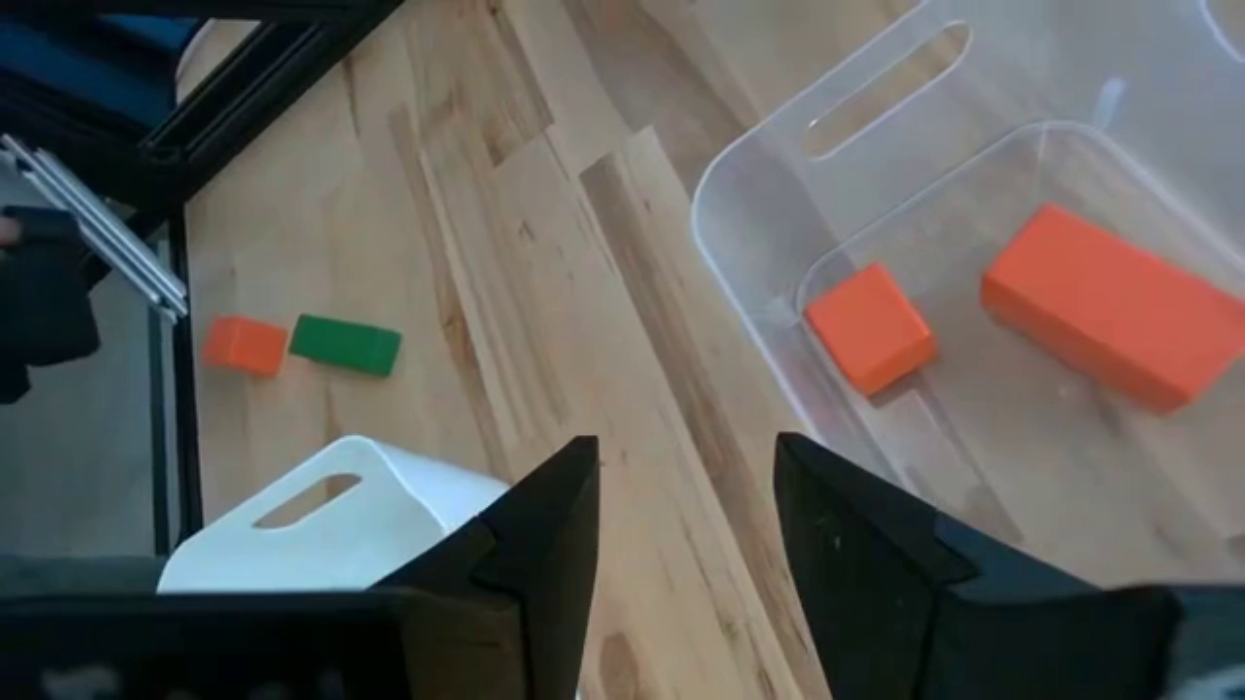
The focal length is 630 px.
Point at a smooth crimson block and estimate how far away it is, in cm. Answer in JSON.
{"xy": [244, 347], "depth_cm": 37.7}
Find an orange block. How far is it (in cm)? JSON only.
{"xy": [870, 329], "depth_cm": 20.3}
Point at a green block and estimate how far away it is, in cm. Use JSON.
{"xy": [343, 343], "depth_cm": 35.4}
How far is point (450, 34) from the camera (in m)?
0.396
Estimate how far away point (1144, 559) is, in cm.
18.4
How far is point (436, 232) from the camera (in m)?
0.356
